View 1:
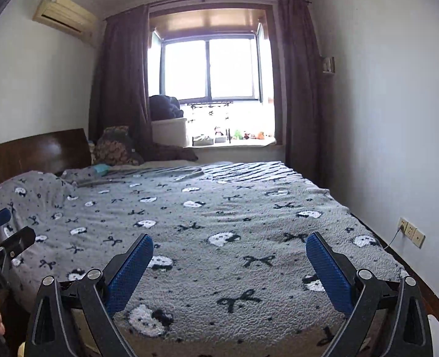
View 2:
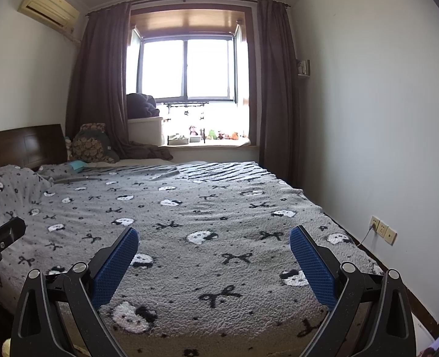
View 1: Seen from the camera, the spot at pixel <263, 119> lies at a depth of 2.53 m.
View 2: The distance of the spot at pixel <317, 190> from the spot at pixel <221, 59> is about 2.27 m.
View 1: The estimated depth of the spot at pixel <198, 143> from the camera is 2.38 m.
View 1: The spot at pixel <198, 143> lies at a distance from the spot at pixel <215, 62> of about 1.32 m.
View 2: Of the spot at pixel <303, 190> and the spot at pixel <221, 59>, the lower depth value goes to the spot at pixel <303, 190>.
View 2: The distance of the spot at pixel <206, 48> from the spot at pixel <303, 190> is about 2.42 m.
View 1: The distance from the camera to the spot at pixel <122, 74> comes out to 1.78 m.
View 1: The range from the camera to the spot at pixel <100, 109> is 1.82 m.
